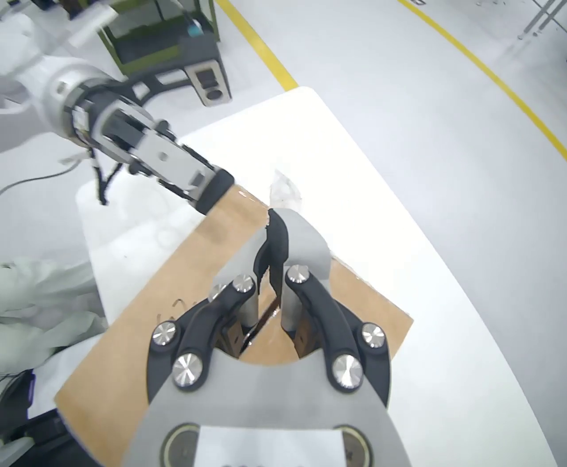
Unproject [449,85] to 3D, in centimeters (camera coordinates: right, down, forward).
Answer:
(130.0, -102.1, 140.7)

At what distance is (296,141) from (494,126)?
176.9 centimetres

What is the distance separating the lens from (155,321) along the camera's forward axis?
21.4cm

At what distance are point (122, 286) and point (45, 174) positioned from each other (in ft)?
4.157

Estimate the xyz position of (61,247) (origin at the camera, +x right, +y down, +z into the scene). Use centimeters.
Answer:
(-102.0, 11.2, 96.9)

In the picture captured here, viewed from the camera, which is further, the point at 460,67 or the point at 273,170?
the point at 460,67

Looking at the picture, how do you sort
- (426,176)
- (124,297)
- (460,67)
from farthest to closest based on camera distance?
(460,67) > (426,176) > (124,297)

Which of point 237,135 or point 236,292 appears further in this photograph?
point 237,135

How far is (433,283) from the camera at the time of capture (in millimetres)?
370

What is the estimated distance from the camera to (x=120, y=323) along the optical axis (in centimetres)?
21.4

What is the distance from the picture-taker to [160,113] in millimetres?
1229

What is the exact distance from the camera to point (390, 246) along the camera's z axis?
395 mm

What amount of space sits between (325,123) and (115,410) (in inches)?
22.35

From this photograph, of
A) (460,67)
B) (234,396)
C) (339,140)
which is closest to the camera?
(234,396)

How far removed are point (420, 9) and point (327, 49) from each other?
128.0cm

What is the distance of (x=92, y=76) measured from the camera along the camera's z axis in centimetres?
17.3

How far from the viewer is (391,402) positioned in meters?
0.314

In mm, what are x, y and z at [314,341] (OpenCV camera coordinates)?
(14, 40, 70)

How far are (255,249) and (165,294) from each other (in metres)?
0.169

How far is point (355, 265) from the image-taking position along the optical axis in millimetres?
385

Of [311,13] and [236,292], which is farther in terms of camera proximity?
[311,13]

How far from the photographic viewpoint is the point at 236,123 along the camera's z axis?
1.567 feet

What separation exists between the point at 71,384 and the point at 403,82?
79.81 inches
